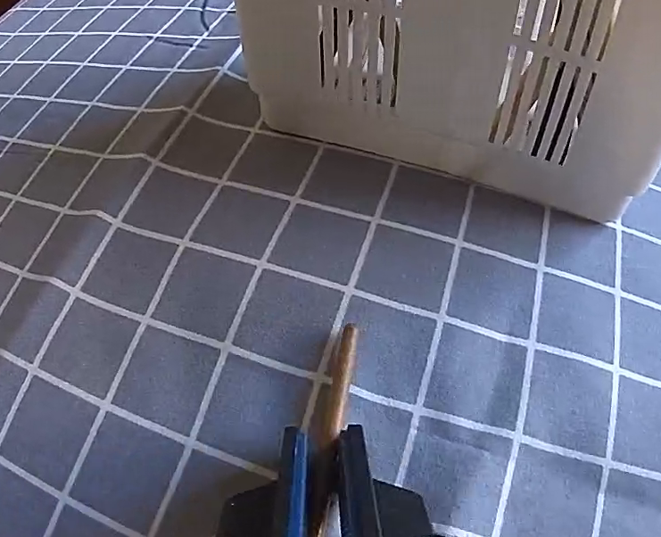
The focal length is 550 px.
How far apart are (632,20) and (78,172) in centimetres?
18.2

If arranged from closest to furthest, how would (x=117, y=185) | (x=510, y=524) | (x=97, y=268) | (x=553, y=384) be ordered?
(x=510, y=524)
(x=553, y=384)
(x=97, y=268)
(x=117, y=185)

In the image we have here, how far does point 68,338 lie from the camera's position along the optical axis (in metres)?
0.145

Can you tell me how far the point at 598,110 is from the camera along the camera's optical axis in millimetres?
132

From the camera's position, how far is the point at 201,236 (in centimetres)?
16.5

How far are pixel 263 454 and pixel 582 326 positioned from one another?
95mm

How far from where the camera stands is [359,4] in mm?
135

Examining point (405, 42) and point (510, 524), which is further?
point (405, 42)

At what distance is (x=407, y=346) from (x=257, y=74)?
10.0 centimetres

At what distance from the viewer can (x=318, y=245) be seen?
0.531ft

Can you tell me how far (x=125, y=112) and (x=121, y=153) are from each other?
2.6 centimetres

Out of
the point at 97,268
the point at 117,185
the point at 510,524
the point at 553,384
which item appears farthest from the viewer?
the point at 117,185

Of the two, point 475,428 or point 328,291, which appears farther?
point 328,291

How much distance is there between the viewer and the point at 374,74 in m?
0.153

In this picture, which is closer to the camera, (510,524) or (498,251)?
(510,524)

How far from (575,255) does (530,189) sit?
0.084ft

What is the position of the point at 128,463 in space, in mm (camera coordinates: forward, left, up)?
(124, 51, -48)

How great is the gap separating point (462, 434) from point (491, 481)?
14 millimetres

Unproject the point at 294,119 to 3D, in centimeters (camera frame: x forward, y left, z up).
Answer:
(18.3, 1.2, 5.1)

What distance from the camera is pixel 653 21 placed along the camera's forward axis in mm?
104

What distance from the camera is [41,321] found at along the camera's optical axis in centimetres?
14.9

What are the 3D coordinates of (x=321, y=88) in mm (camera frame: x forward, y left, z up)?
(167, 3, 57)

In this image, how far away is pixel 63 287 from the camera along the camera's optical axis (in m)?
0.155
